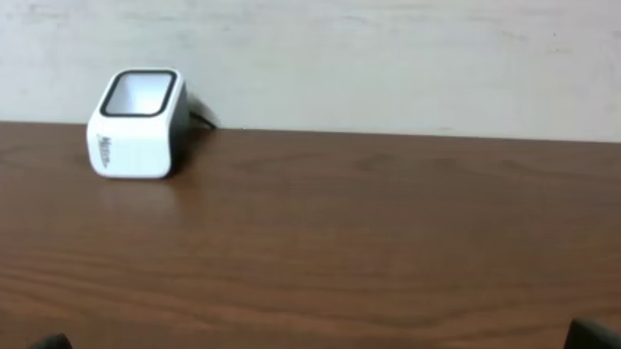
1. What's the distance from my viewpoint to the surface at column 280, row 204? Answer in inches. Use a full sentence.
The surface at column 280, row 204 sits 18.1 in from the camera.
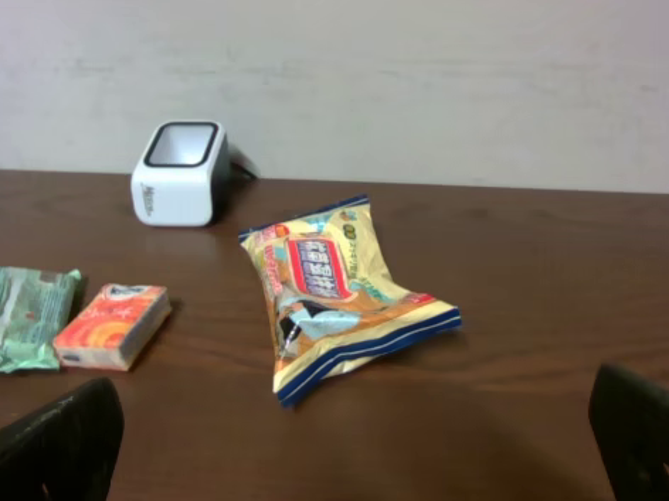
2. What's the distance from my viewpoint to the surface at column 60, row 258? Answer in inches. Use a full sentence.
The surface at column 60, row 258 sits 18.3 in from the camera.
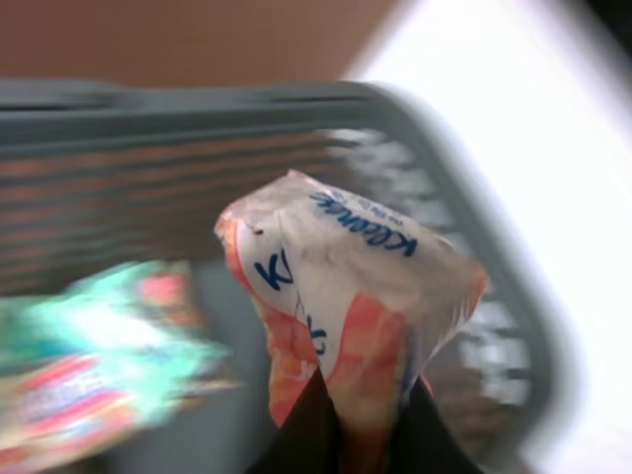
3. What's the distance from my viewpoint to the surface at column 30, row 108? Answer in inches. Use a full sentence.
The surface at column 30, row 108 sits 8.9 in from the camera.
